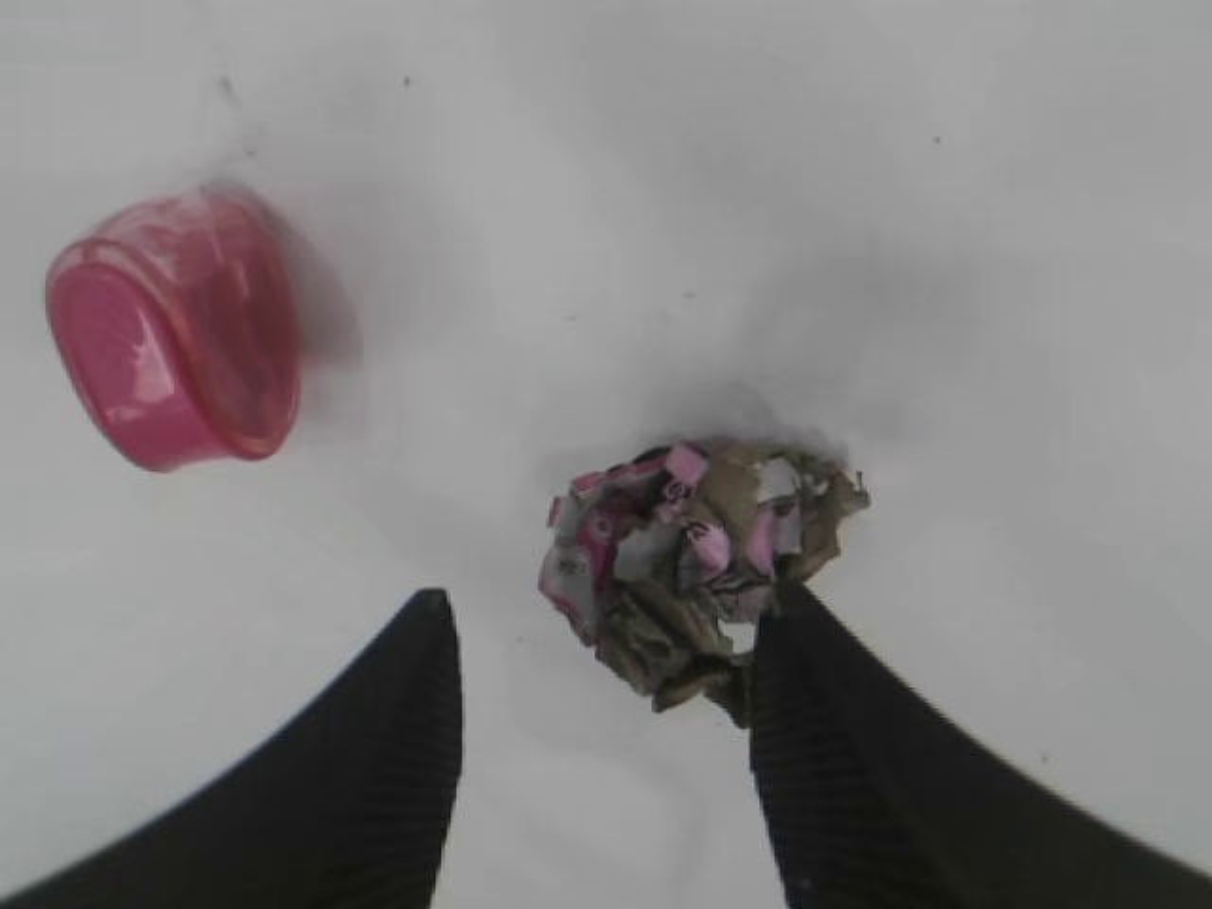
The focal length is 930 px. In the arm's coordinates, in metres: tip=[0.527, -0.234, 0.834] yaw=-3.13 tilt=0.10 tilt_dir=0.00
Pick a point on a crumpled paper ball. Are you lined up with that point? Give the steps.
Crumpled paper ball: pixel (692, 550)
Spot straight below the gripper: (615, 496)
Error right in the picture ≈ 0.013 m
Error up in the picture ≈ -0.008 m
Picture right, in the arm's axes = (cos(yaw), sin(yaw)) = (cos(-3.13), sin(-3.13)) = (-1.000, -0.012)
Picture up, in the arm's axes = (-sin(yaw), cos(yaw)) = (0.012, -1.000)
Move = error right × picture right + error up × picture up = 0.013 × (-1.000, -0.012) + (-0.008) × (0.012, -1.000) = (-0.013, 0.008) m
Target = tip + move = (0.527, -0.234) + (-0.013, 0.008) = (0.514, -0.226) m
Length of the move = √((-0.013)² + 0.008²) = 0.015 m
Lined up (within 0.02 m)? 0.015 < 0.02, so yes
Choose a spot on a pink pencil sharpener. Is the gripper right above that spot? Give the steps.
Pink pencil sharpener: pixel (177, 349)
Spot straight below the gripper: (615, 496)
Error right in the picture ≈ -0.059 m
Error up in the picture ≈ 0.029 m
Picture right, in the arm's axes = (cos(yaw), sin(yaw)) = (cos(-3.13), sin(-3.13)) = (-1.000, -0.012)
Picture up, in the arm's axes = (-sin(yaw), cos(yaw)) = (0.012, -1.000)
Move = error right × picture right + error up × picture up = -0.059 × (-1.000, -0.012) + 0.029 × (0.012, -1.000) = (0.059, -0.028) m
Target = tip + move = (0.527, -0.234) + (0.059, -0.028) = (0.586, -0.262) m
Length of the move = √(0.059² + (-0.028)²) = 0.065 m
Lined up (within 0.02 m)? 0.065 ≥ 0.02, so no
